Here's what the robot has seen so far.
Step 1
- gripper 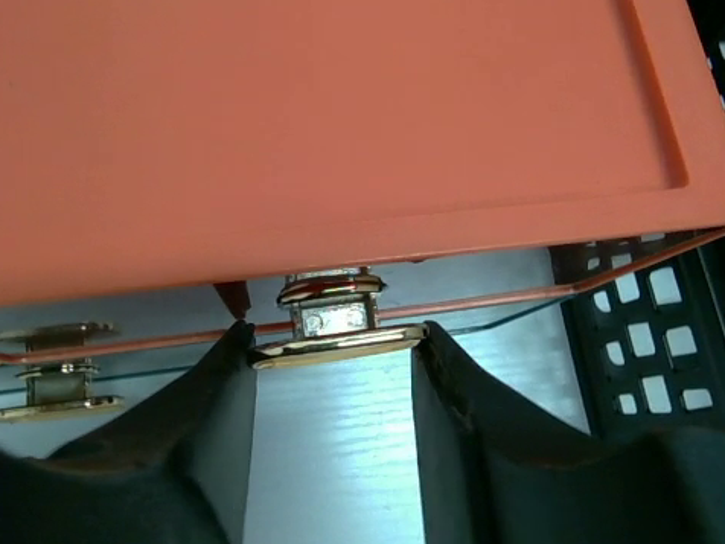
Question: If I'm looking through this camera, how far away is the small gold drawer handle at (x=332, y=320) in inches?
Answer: Around 4.8 inches.

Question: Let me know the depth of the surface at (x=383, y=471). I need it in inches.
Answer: Around 9.6 inches.

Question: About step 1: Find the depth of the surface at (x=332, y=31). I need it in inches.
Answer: Around 4.5 inches.

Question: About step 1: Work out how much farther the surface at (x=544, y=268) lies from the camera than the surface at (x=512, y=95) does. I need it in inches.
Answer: Around 0.9 inches.

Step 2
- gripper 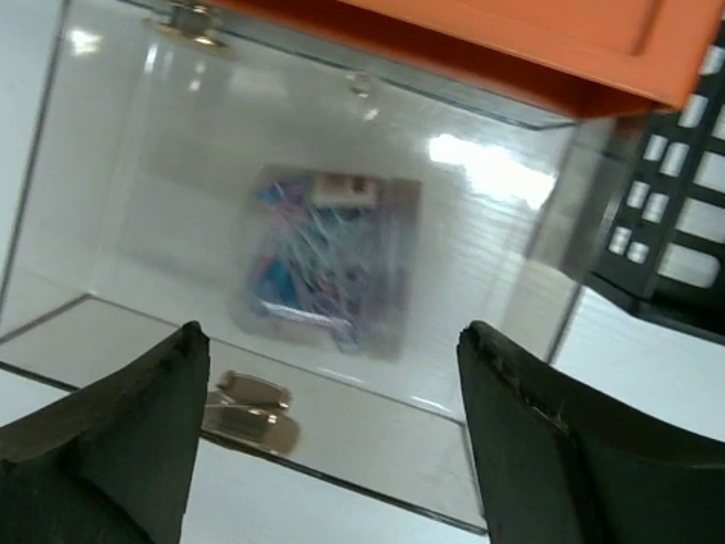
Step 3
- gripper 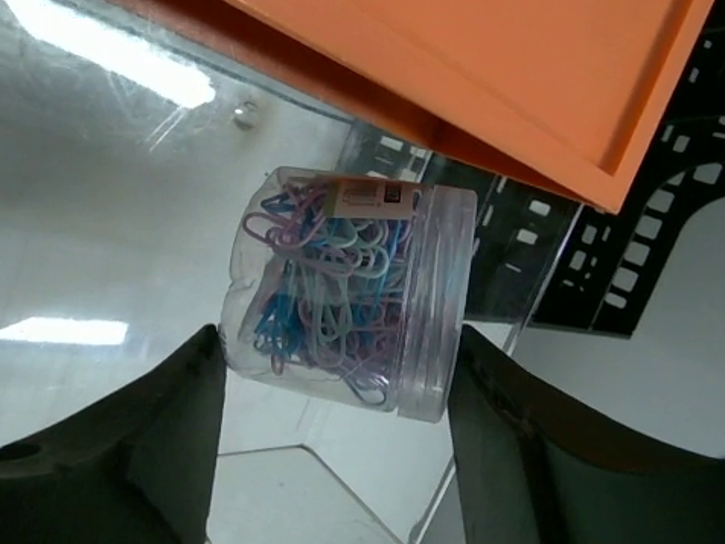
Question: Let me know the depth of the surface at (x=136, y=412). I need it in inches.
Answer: Around 3.5 inches.

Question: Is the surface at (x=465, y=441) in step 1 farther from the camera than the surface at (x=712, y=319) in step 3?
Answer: No.

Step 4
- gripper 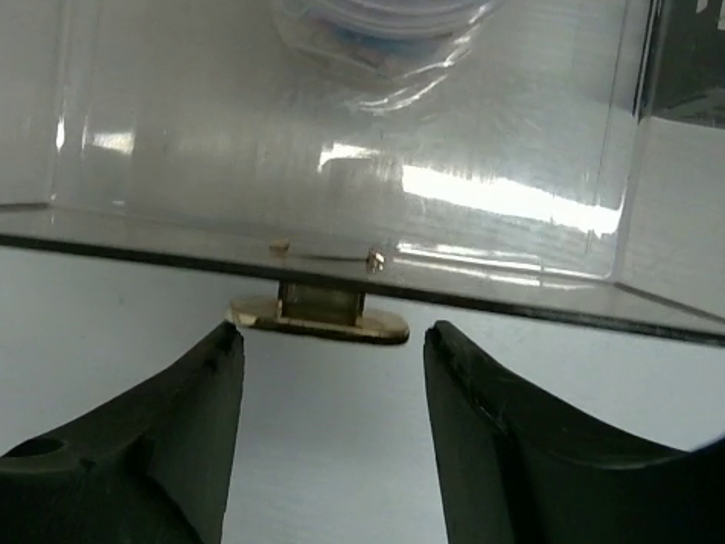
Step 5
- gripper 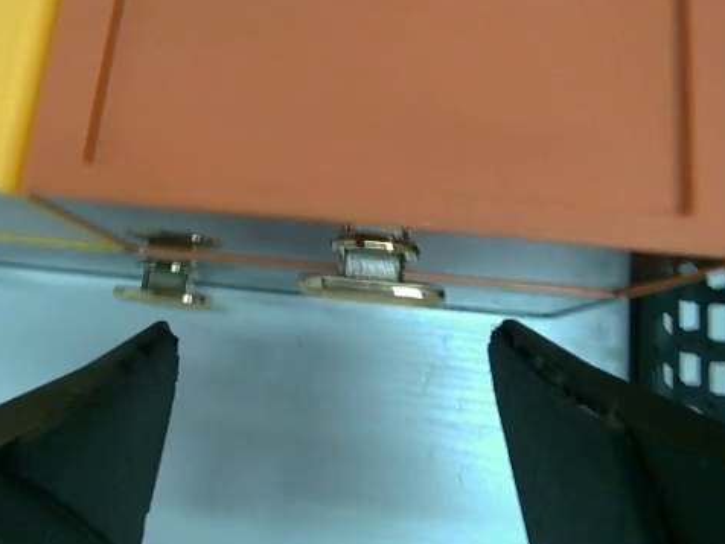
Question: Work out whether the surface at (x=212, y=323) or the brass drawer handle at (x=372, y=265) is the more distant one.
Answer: The surface at (x=212, y=323).

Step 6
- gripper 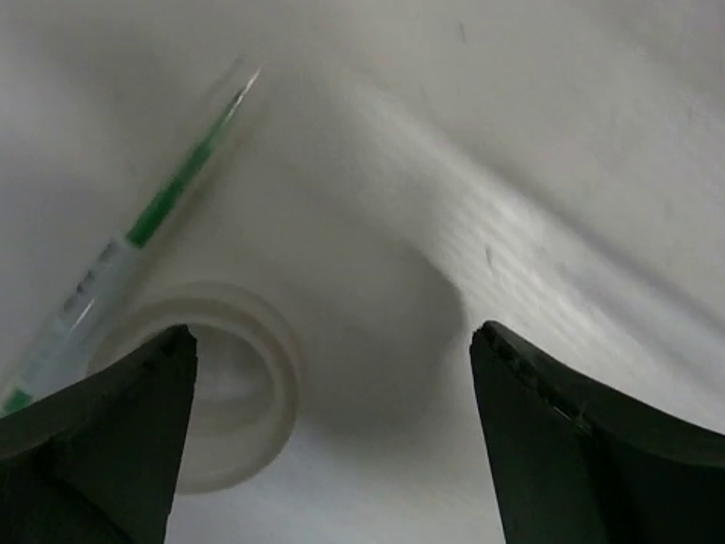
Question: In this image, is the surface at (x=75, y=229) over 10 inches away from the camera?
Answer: No.

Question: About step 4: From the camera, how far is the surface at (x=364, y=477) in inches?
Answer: Around 9.8 inches.

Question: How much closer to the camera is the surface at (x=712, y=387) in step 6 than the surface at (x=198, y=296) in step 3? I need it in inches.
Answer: 4.0 inches.

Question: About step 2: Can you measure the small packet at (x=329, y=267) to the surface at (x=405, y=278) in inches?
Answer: Around 1.6 inches.

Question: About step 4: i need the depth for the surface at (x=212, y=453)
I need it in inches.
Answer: Around 4.3 inches.

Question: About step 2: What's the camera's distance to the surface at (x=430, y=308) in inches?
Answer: Around 12.3 inches.

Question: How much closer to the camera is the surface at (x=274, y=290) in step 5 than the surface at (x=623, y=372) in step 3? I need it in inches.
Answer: 9.5 inches.

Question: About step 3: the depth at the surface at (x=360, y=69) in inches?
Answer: Around 3.5 inches.

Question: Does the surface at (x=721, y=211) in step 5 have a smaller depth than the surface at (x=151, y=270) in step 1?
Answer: No.

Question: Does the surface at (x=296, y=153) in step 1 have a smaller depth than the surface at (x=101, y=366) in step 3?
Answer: Yes.

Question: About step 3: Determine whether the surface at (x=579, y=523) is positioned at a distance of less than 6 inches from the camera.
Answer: Yes.

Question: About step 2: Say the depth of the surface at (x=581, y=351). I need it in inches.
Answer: Around 12.3 inches.

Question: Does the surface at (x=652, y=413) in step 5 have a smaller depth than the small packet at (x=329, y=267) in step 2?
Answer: Yes.

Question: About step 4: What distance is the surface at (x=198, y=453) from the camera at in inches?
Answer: Around 3.9 inches.

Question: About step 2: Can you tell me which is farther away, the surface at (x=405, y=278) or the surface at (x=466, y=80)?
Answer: The surface at (x=405, y=278).

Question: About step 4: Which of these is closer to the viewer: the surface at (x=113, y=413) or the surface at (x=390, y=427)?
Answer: The surface at (x=113, y=413).

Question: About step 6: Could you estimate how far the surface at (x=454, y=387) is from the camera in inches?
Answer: Around 6.5 inches.

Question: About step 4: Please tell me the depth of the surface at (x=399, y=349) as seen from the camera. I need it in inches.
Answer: Around 9.7 inches.

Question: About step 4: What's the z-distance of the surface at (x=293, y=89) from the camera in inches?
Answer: Around 9.3 inches.

